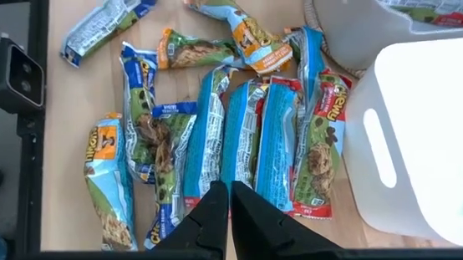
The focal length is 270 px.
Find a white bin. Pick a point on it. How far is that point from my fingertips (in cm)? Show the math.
Where the fingertips would meet: at (235, 195), depth: about 10.9 cm
White bin: at (416, 176), depth: about 16.7 cm
Ahead = object depth - fingertip depth = 16.7 - 10.9 = 5.8 cm
Right of the fingertips: about 11.8 cm
Down from the fingertips: about -0.1 cm
Straight-line distance = sqrt(ahead^2 + right^2 + down^2) = sqrt(5.8^2 + 11.8^2 + (-0.1)^2) = 13.1 cm
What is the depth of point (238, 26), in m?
0.25
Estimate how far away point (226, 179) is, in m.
0.22
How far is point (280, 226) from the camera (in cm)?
6.8
